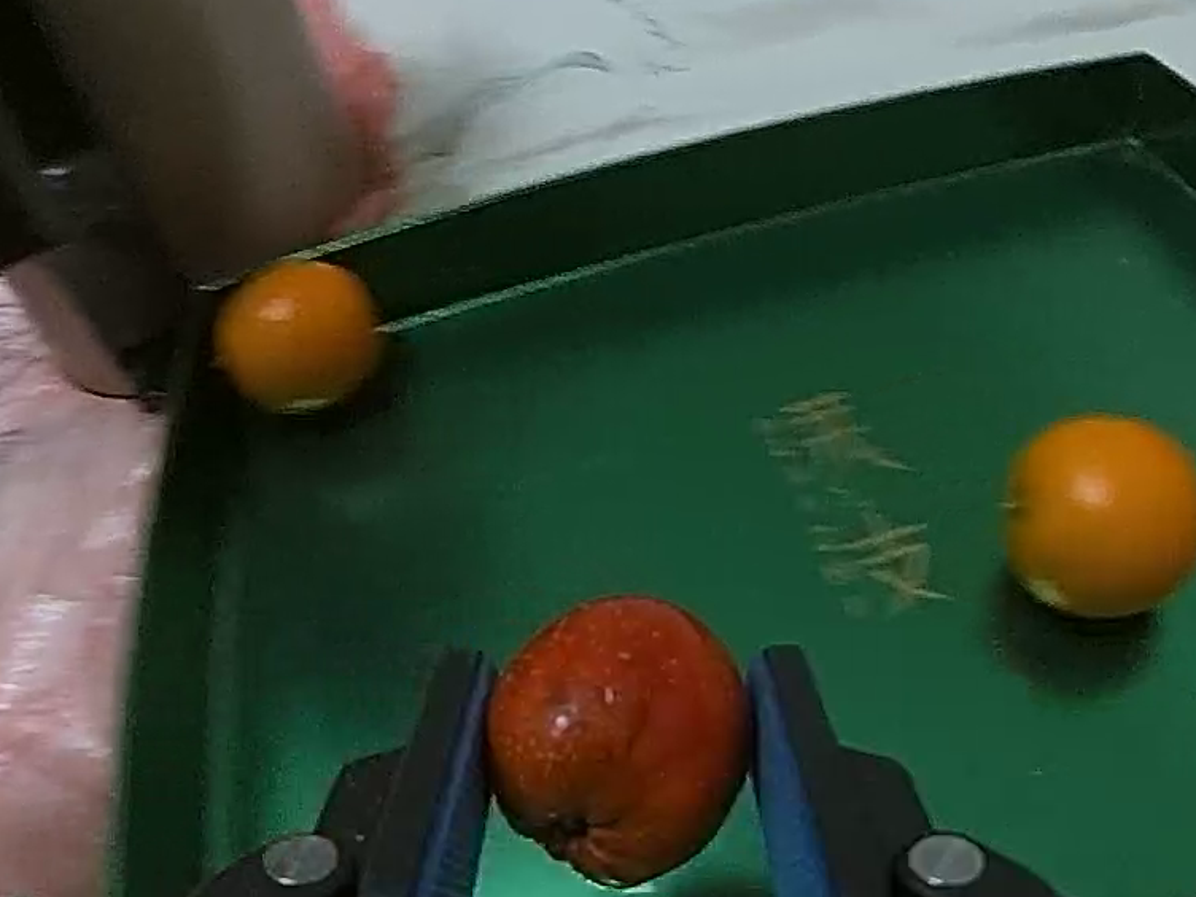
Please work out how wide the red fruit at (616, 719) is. about 3.0 centimeters
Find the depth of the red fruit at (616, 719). about 10.1 centimeters
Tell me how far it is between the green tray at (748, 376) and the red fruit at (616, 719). about 14.3 centimeters
